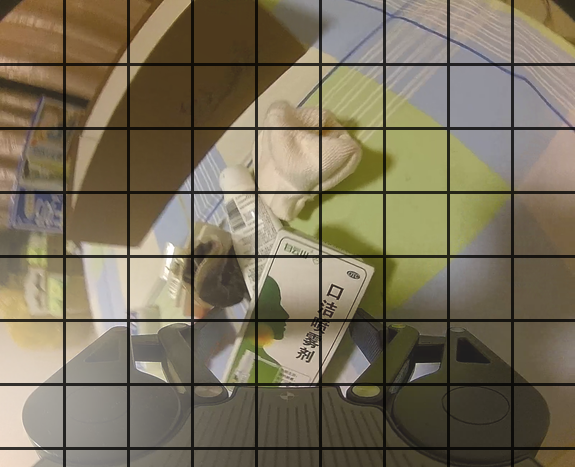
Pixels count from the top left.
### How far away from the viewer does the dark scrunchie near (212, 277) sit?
187 millimeters

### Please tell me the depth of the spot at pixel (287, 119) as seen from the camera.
148 millimeters

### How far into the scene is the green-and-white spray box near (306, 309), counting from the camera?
147 millimeters

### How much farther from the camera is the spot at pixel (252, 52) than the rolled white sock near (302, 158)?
46 millimeters

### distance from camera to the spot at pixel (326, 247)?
145 millimeters

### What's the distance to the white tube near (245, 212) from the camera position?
209 millimeters

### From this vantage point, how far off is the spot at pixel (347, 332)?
171 millimeters

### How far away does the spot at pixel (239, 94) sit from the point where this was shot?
227 millimeters

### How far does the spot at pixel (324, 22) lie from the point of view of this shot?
200 millimeters

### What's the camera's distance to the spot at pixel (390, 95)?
165 millimeters

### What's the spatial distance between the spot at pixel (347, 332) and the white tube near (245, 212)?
118 millimeters

